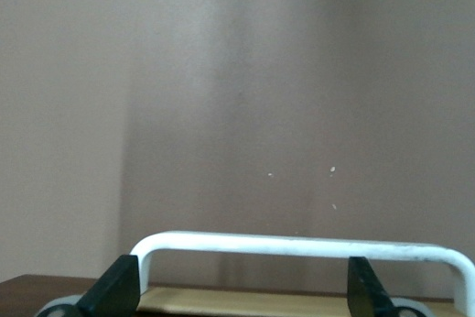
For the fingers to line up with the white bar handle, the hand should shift 11.2 cm right.
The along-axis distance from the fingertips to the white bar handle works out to 1.1 cm.
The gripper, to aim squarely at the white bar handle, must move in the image down.
